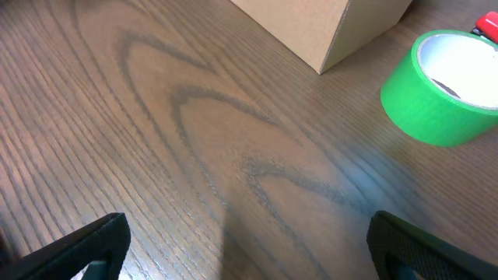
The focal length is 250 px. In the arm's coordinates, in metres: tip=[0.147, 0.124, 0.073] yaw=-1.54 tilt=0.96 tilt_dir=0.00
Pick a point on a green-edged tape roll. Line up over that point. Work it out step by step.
Green-edged tape roll: at (443, 120)
Going straight down, the gripper lands at: (241, 255)
Error right in the picture ≈ 0.154 m
Error up in the picture ≈ 0.092 m
Picture right, in the arm's axes = (cos(yaw), sin(yaw)) = (cos(-1.54), sin(-1.54)) = (0.031, -1.000)
Picture up, in the arm's axes = (-sin(yaw), cos(yaw)) = (1.000, 0.031)
Move = error right × picture right + error up × picture up = 0.154 × (0.031, -1.000) + 0.092 × (1.000, 0.031) = (0.097, -0.151) m
New position = tip + move = (0.147, 0.124) + (0.097, -0.151) = (0.244, -0.027) m
Length of the move = √(0.097² + (-0.151)²) = 0.179 m
Lined up before moving (within 0.02 m)? 0.179 ≥ 0.02, so no
